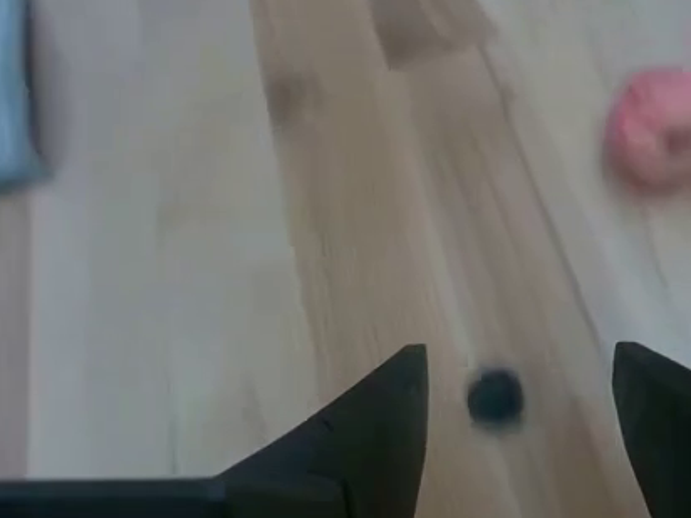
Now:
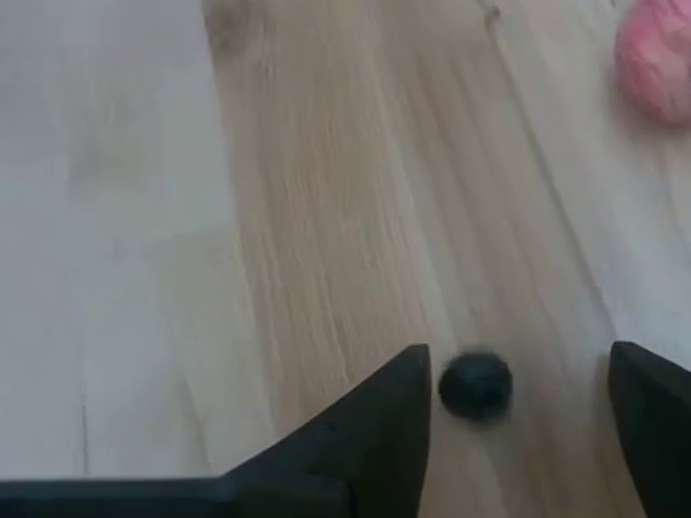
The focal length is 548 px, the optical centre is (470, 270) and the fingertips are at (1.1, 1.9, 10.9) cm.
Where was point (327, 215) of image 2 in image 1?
[368, 254]
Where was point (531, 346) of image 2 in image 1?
[537, 362]
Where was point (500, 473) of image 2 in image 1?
[513, 473]
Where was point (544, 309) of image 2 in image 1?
[547, 332]
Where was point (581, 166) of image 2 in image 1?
[578, 221]
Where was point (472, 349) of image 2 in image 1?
[488, 364]
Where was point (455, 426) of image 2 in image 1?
[476, 431]
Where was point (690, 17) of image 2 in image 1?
[662, 105]
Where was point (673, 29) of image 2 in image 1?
[649, 113]
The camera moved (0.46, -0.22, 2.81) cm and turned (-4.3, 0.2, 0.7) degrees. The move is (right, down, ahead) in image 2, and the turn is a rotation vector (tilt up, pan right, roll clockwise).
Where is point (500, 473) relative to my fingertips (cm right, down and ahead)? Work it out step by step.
Match in image 1: (513, 473)
Lens distortion: small
Without the rotation = (513, 473) rotated by (4.3, -0.2, -0.7) degrees = (512, 427)
Parallax in y = 427 − 473 = -46 px
Pixels from centre = 427 − 270 = 157 px
Depth = (focal length × move down − pixels from centre × move ahead) ÷ parallax = (548 × (-0.22) − 157 × 2.81) ÷ (-46) = (-120.56 − 441.17) ÷ (-46) = -561.73 ÷ (-46) = 12.2 cm
Right of the camera = (x − centre x) × depth ÷ focal length = (500 − 470) × 12.2 ÷ 548 = 0.7 cm
Down from the camera = (y − centre y) × depth ÷ focal length = (473 − 270) × 12.2 ÷ 548 = 4.5 cm
From the fingertips = (right, down, depth) − fingertips = (0.7, 4.5, 12.2) − (1.1, 1.9, 10.9) = (-0.4, 2.6, 1.3) cm
Between the fingers? no
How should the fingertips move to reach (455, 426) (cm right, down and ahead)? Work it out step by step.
Match in image 1: (476, 431)
Lens distortion: small
Without the rotation = (476, 431) rotated by (4.3, -0.2, -0.7) degrees = (476, 387)
Parallax in y = 387 − 426 = -39 px
Pixels from centre = 387 − 270 = 117 px
Depth = (focal length × move down − pixels from centre × move ahead) ÷ parallax = (548 × (-0.22) − 117 × 2.81) ÷ (-39) = (-120.56 − 328.77) ÷ (-39) = -449.33 ÷ (-39) = 11.5 cm
Right of the camera = (x − centre x) × depth ÷ focal length = (455 − 470) × 11.5 ÷ 548 = -0.3 cm
Down from the camera = (y − centre y) × depth ÷ focal length = (426 − 270) × 11.5 ÷ 548 = 3.3 cm
From the fingertips = (right, down, depth) − fingertips = (-0.3, 3.3, 11.5) − (1.1, 1.9, 10.9) = (-1.4, 1.4, 0.6) cm
Between the fingers? maybe
